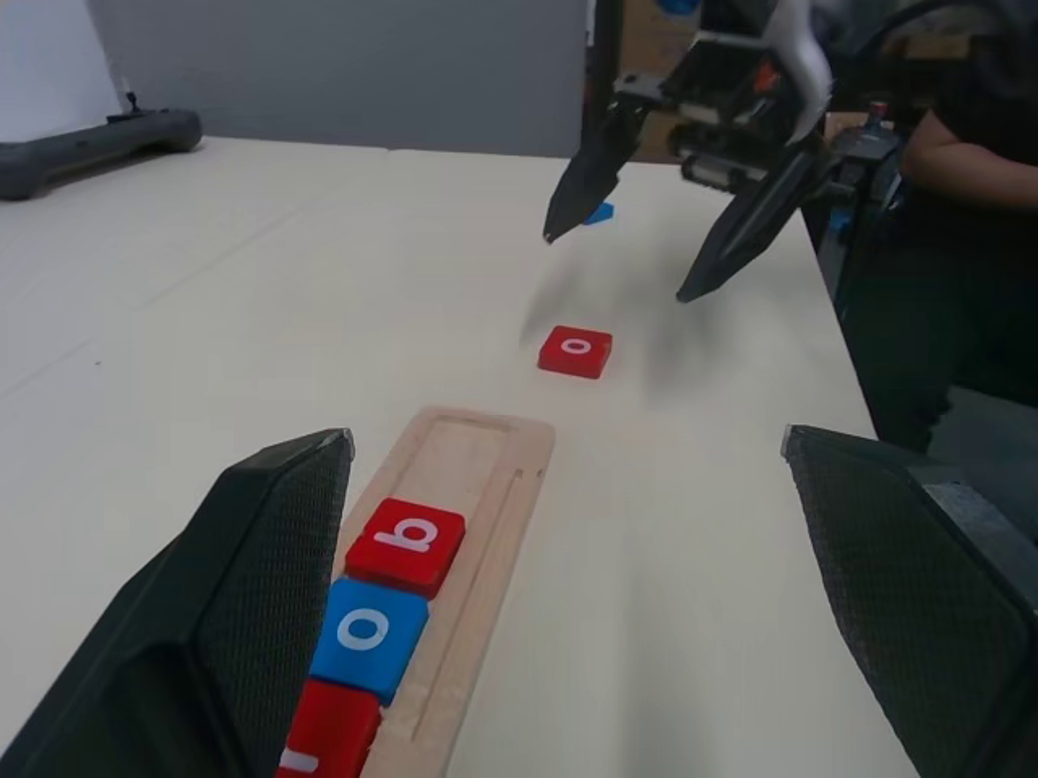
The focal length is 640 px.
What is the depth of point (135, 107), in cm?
66.9
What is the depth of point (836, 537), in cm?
9.0
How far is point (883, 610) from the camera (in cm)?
7.8
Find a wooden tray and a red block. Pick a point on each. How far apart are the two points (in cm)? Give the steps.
Wooden tray: pixel (477, 465), depth ≈ 24.7 cm
Red block: pixel (406, 550), depth ≈ 20.1 cm
Offset across the image ≈ 2.9 cm
Depth offset = 24.7 − 20.1 = 4.6 cm
Straight-line distance = √(offset across the image² + depth offset²) = √(2.9² + 4.6²) = 5.4 cm
